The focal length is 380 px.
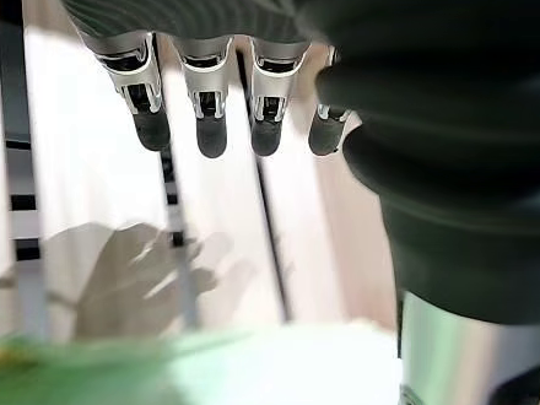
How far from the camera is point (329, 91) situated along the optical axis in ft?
0.22

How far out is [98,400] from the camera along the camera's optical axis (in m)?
0.11

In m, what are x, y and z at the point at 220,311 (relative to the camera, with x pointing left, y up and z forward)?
(0.031, -0.067, 0.231)

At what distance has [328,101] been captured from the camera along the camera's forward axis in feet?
0.23

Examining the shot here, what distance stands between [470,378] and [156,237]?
17.3 cm

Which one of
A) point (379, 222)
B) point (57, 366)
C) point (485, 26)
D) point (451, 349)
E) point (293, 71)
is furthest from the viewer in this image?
point (379, 222)

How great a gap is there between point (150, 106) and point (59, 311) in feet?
0.33

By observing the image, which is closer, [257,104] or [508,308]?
[508,308]

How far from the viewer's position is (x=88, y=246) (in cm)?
18.4

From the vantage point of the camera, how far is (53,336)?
16.0cm

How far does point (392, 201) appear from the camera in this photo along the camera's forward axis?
65mm

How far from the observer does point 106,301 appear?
0.18m

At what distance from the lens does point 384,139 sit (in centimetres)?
6.3

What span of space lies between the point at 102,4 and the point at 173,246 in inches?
6.06

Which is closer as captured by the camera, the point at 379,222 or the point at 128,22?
the point at 128,22

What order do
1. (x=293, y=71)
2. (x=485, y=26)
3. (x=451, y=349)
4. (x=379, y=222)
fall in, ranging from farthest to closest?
(x=379, y=222) → (x=293, y=71) → (x=451, y=349) → (x=485, y=26)

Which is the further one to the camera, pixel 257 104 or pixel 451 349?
pixel 257 104

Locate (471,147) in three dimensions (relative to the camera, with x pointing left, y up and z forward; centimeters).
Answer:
(-2.6, 0.7, 5.3)

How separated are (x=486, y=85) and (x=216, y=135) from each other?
0.458 ft

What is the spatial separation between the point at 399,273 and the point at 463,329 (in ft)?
0.05

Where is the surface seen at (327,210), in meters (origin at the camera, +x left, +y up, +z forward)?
(-0.046, -0.007, 0.319)

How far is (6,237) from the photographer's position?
0.526ft

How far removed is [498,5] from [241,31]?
5.7 cm
